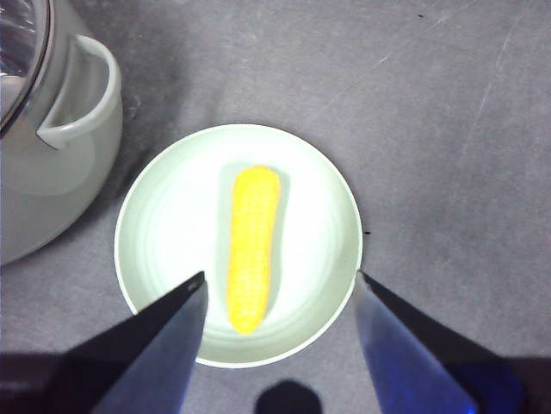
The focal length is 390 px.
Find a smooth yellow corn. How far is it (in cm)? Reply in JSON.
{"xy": [256, 183], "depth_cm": 31.6}
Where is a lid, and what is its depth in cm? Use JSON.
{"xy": [23, 17], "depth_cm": 31.6}
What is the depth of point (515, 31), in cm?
41.4
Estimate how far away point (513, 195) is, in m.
0.362
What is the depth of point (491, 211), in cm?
35.7
